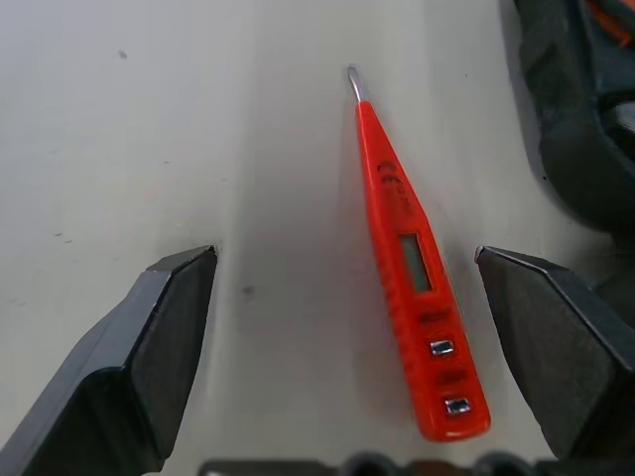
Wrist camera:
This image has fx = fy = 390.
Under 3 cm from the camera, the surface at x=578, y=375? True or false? false
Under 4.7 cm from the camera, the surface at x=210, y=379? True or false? false
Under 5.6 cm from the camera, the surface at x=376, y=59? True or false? false
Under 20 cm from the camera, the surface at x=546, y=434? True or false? true
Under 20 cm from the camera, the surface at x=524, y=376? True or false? true
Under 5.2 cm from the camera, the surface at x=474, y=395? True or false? false
